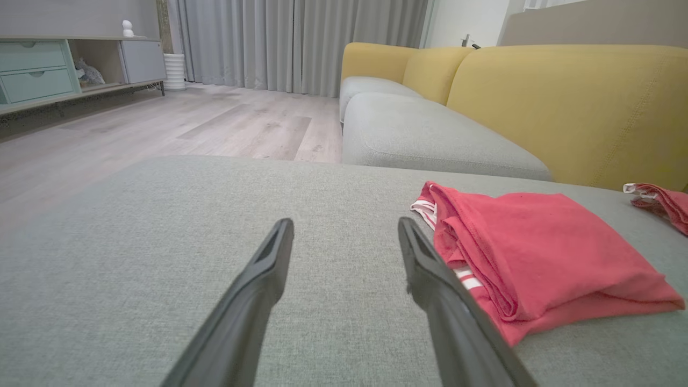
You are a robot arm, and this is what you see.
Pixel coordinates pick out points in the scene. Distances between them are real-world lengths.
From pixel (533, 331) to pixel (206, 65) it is 161.0 inches.
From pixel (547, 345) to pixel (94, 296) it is 13.0 inches.
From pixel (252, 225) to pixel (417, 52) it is 103.0 inches.
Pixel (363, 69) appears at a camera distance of 107.1 inches.
